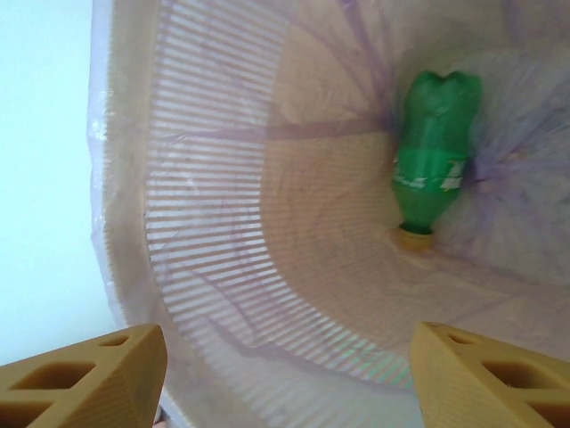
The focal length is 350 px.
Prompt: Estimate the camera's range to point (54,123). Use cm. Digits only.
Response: 35.7

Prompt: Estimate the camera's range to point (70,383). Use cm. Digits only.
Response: 7.3

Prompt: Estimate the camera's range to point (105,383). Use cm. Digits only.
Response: 6.6

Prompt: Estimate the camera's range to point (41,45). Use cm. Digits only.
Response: 30.5

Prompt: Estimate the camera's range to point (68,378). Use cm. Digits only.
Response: 7.3

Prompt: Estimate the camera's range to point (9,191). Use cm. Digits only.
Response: 39.0

